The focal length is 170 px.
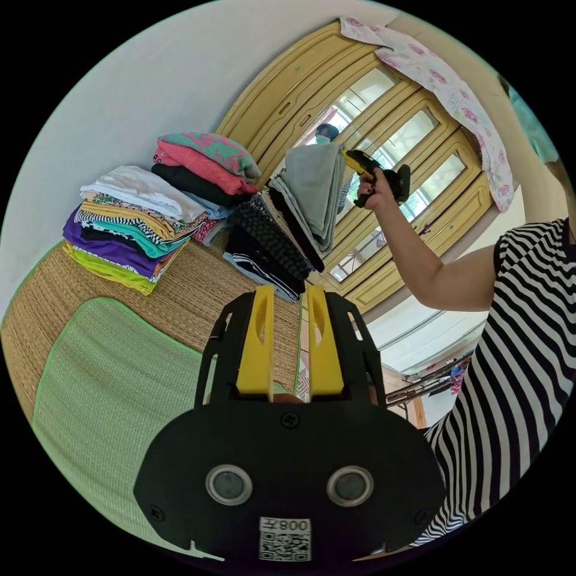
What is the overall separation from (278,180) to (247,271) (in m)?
0.449

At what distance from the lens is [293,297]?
88.3 centimetres

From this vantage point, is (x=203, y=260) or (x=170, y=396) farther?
(x=203, y=260)

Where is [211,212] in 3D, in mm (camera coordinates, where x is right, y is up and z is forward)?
(-388, 387, 703)

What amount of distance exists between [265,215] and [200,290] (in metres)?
0.448

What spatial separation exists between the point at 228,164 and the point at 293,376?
0.977 metres

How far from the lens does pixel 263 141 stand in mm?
823

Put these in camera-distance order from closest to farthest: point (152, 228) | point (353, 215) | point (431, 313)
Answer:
1. point (152, 228)
2. point (353, 215)
3. point (431, 313)

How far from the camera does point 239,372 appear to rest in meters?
0.066

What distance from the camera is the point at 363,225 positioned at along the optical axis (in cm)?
128.9

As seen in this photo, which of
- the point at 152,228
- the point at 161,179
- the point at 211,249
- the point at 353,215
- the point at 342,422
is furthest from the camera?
the point at 353,215

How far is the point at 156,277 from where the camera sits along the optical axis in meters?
0.478

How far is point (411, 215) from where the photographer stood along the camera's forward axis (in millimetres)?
1128

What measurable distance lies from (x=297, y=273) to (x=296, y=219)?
0.915 feet

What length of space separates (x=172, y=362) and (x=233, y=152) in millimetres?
842

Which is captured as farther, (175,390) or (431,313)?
(431,313)

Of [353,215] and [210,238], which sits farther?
[353,215]

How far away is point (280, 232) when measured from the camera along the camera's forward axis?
0.773 meters

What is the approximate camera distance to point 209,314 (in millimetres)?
620

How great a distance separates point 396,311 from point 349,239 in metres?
1.155

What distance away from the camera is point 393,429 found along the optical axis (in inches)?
1.60

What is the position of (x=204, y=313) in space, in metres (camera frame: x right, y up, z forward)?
(-0.347, -0.082, 0.611)

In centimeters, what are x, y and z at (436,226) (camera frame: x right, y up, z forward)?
(126.2, 57.6, 107.5)
